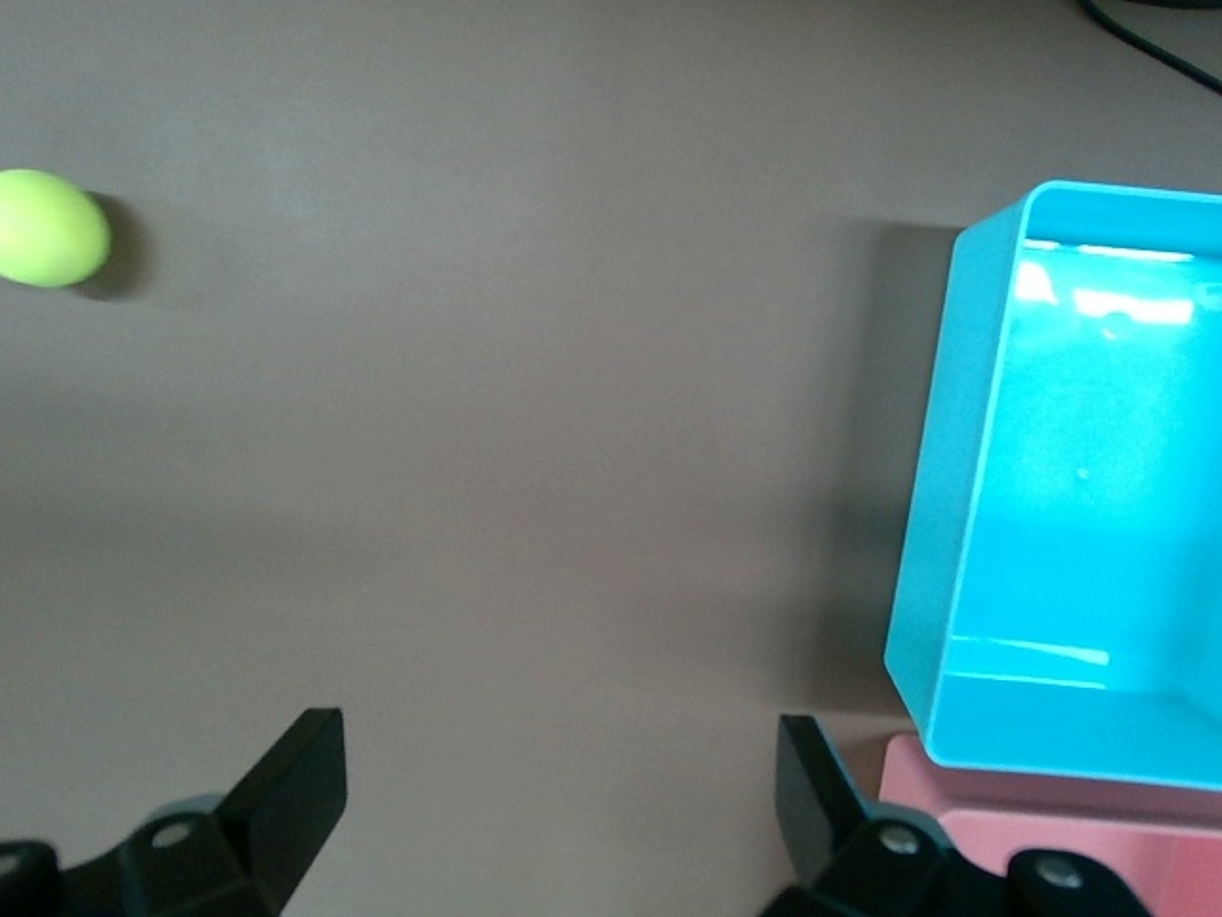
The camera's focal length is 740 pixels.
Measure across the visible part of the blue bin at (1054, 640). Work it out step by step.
Actual size ≈ 32.1 cm
Edge pixels: (1053, 182), (1053, 772)
Size in the image = 772 - 182 = 590 px
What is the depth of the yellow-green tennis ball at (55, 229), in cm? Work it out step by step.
Actual size ≈ 6.2 cm
Edge pixels: (55, 176), (55, 285)
Size in the image = 285 - 176 = 109 px
Depth = focal length × actual size / size in the image = 740 × 6.2 / 109 = 42.1 cm
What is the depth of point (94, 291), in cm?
47.1
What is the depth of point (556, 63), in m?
0.44
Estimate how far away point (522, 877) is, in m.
0.54
